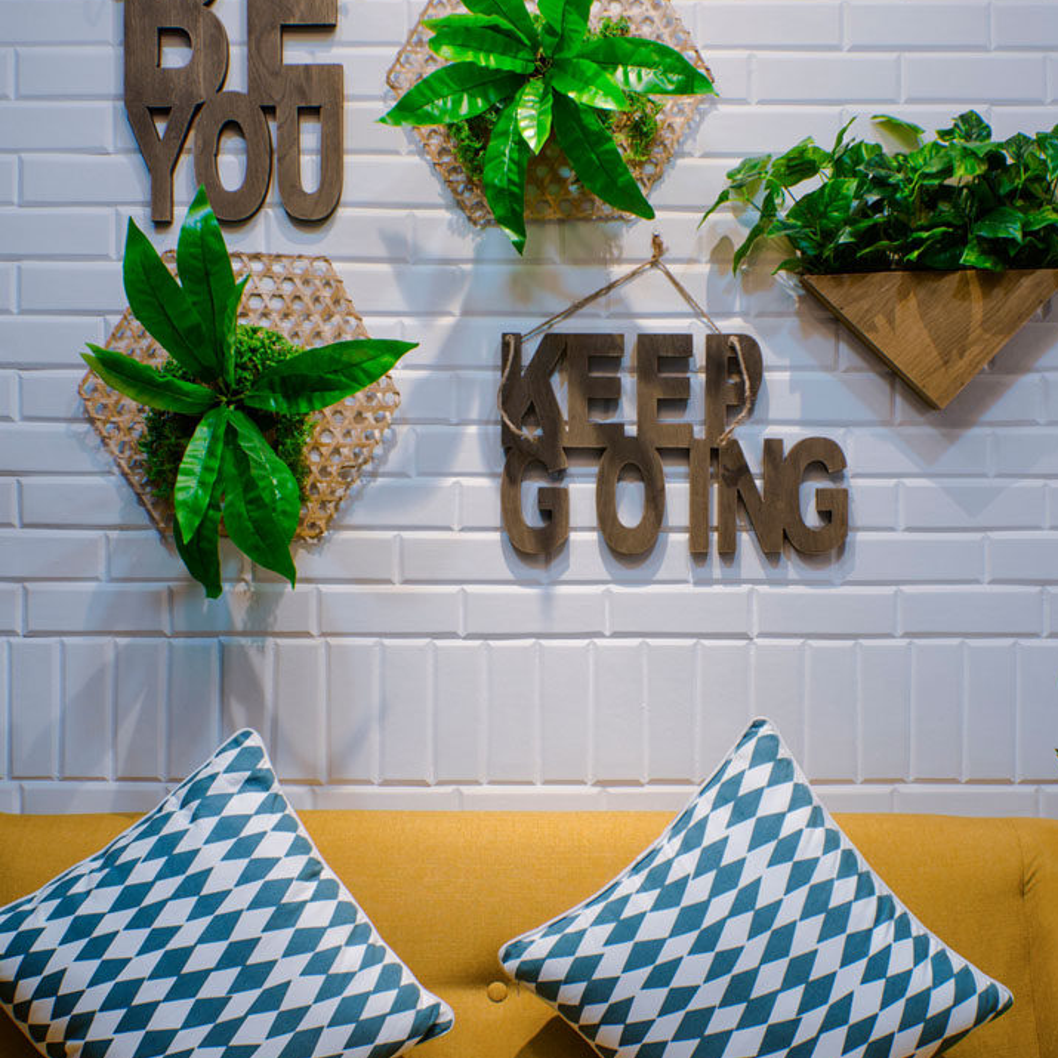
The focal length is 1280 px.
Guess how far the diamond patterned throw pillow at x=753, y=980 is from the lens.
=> Around 57.1 in.
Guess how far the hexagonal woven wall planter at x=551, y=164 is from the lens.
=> Around 71.6 in.
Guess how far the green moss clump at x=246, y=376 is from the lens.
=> Around 67.7 in.
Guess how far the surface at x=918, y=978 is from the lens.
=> Around 57.5 in.
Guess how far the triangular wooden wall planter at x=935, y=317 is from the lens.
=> Around 69.7 in.
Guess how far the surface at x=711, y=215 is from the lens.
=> Around 72.3 in.
